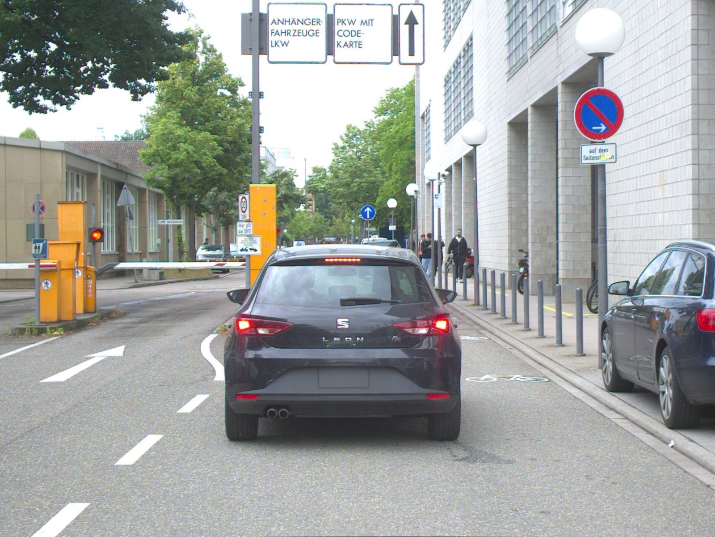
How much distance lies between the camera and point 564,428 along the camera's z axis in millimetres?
12347

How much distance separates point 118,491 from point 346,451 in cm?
217

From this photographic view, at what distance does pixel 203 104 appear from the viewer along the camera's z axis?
67.3 meters

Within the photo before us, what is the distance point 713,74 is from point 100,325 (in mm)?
11689

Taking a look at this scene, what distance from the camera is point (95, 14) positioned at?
37034 mm

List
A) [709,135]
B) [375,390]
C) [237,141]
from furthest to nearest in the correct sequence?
[237,141] > [709,135] > [375,390]

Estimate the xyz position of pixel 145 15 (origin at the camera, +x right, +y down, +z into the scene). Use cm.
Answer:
(-519, -615, 3762)

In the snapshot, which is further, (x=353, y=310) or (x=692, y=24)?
(x=692, y=24)

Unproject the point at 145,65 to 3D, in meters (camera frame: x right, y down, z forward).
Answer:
(-5.47, -5.20, 39.52)

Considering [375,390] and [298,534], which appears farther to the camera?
[375,390]

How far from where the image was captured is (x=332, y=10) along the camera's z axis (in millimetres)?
26546

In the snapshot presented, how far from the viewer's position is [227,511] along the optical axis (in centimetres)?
858

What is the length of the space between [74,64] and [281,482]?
3304 cm

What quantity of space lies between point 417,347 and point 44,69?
32998 millimetres

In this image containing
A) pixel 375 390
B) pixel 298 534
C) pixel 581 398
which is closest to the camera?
pixel 298 534

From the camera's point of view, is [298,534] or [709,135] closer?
[298,534]

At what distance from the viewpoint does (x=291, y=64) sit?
26.6 m

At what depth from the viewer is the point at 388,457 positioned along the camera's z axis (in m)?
10.7

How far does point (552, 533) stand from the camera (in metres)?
8.12

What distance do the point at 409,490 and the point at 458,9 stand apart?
62.7 metres

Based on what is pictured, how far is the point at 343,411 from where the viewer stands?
1031 centimetres

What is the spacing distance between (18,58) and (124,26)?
4884 mm

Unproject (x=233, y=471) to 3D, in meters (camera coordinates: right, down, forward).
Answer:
(-0.81, 1.33, 10.10)
